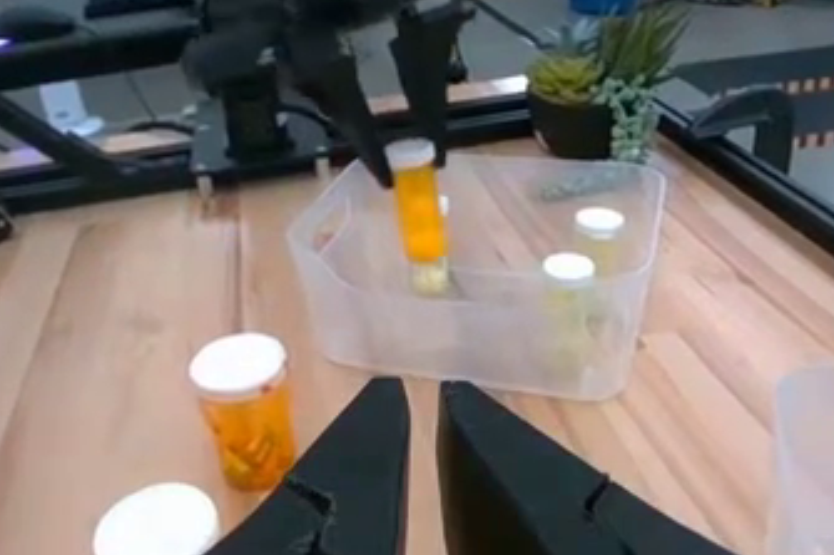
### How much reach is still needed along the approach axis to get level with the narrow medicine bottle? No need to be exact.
0.31m

